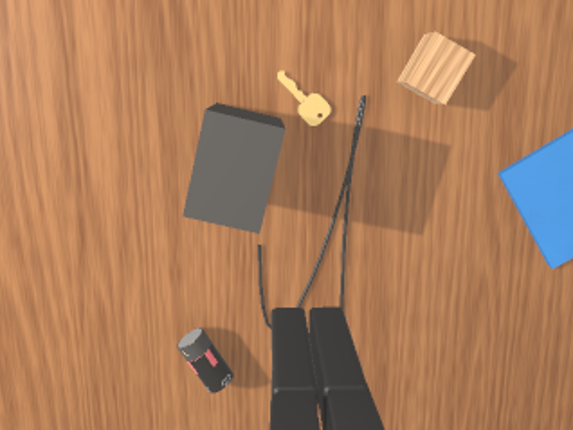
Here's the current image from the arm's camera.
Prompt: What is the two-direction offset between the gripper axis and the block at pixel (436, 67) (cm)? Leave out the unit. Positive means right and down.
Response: [11.5, -6.5]

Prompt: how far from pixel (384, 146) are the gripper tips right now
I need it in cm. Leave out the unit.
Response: 28.7

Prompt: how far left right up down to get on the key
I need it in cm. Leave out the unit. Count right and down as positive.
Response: [2.3, -3.7]

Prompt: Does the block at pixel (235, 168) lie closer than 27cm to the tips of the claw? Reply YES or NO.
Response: YES

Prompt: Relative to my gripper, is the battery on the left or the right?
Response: left

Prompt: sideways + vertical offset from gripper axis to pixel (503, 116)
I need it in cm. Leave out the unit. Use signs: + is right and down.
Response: [18.0, -2.7]

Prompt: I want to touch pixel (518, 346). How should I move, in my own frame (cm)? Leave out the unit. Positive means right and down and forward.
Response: [21.4, 17.6, 26.9]

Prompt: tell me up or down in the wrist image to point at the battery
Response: down

